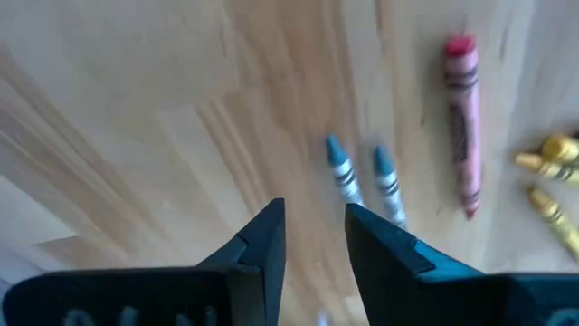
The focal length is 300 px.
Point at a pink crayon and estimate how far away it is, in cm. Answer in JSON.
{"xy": [461, 57], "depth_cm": 9.6}
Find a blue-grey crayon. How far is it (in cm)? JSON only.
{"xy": [342, 168], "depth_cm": 12.8}
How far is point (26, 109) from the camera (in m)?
0.114
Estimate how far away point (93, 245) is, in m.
0.174
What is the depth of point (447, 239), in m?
0.164
